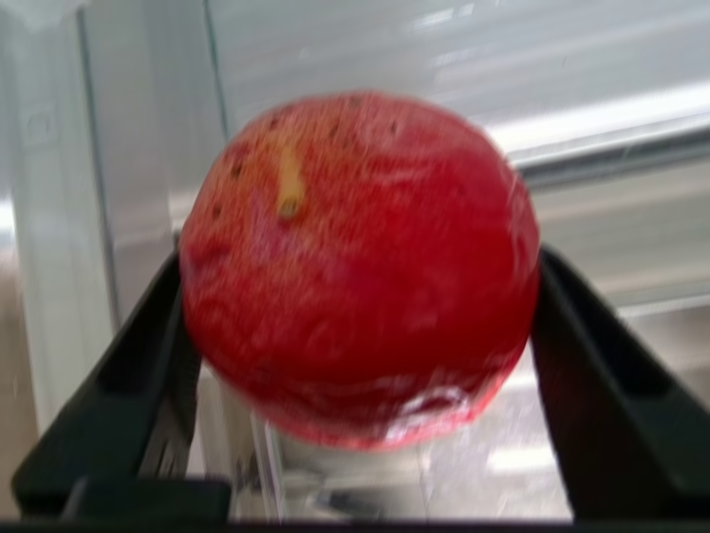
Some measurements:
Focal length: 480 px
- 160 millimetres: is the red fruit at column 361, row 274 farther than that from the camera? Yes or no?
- no
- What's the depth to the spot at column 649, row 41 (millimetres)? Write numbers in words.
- one hundred eighty-four millimetres
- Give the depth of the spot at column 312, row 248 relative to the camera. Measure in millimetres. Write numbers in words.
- seventy-seven millimetres
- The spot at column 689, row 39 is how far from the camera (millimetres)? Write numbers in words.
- one hundred eighty-six millimetres
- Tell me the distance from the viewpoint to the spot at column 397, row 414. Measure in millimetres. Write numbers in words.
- eighty-two millimetres
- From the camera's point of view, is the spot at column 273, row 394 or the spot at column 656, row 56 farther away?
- the spot at column 656, row 56
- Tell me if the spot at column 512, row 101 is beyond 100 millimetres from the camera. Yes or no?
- yes
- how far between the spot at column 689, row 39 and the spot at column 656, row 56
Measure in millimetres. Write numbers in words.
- eleven millimetres
